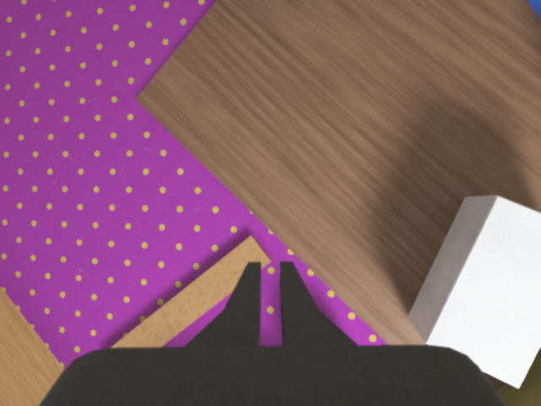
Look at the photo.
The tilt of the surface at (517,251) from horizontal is 0 deg.
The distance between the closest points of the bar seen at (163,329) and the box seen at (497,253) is 10.9 cm.
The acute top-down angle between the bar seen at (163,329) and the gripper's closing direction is 38 deg.
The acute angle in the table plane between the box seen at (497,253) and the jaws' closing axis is 65 deg.
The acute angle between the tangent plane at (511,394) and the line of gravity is 0 deg.
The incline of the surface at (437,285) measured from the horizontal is 90 deg.
